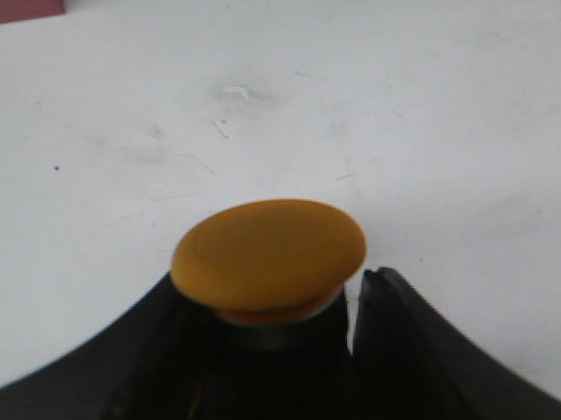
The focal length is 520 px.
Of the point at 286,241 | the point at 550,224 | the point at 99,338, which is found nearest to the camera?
the point at 99,338

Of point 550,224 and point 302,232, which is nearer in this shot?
point 302,232

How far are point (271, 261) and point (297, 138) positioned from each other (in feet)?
0.487

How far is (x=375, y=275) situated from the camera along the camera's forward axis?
0.362 feet

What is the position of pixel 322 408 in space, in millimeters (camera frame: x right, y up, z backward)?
(8, -38, -103)

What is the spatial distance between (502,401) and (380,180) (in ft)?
0.568

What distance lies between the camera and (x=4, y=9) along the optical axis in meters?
0.237

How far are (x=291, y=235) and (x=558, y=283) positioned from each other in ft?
0.576

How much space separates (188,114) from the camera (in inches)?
9.59

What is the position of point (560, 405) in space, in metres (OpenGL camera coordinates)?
(0.038, -0.026, -0.071)

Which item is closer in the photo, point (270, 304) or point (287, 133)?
point (270, 304)

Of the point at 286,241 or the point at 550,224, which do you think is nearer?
the point at 286,241

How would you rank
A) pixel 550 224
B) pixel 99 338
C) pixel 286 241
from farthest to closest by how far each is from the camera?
pixel 550 224, pixel 286 241, pixel 99 338

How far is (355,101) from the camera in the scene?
0.243 m

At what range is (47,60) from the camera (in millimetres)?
247

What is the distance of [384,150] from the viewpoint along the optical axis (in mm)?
241

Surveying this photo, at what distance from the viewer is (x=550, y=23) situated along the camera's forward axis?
24.5 centimetres

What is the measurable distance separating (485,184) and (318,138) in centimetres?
7.9

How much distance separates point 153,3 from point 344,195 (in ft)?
0.425

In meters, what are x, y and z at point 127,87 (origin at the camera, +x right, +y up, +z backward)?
(-0.072, 0.058, -0.245)

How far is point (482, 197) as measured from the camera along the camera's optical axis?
0.779 ft

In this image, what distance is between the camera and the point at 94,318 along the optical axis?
0.770 feet

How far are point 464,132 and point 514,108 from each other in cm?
2.6
